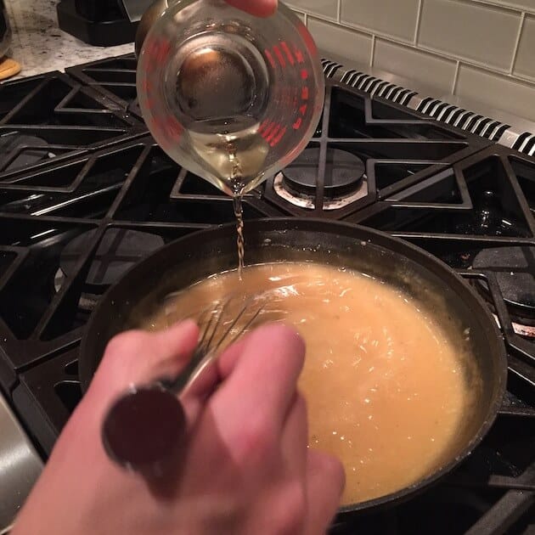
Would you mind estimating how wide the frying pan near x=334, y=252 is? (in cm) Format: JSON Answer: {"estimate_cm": 28.3}
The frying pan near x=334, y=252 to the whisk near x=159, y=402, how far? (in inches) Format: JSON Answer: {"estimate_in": 14.9}
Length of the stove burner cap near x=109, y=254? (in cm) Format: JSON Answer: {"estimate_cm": 8.9}
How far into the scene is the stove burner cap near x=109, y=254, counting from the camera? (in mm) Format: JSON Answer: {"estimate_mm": 809}
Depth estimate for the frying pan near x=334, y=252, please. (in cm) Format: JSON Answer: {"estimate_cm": 79.3}
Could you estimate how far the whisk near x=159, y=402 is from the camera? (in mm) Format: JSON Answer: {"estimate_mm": 435}
